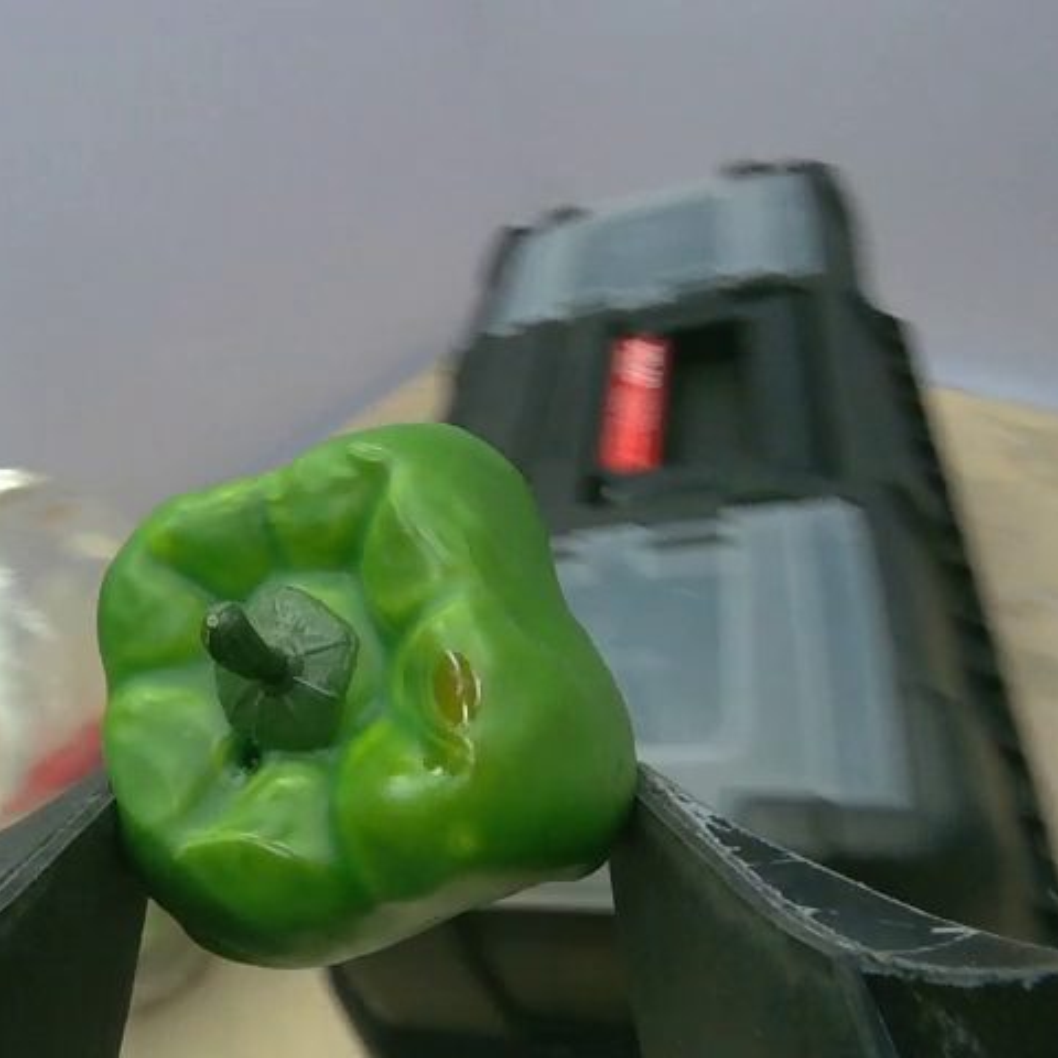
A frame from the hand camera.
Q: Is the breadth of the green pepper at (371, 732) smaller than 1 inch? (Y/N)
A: N
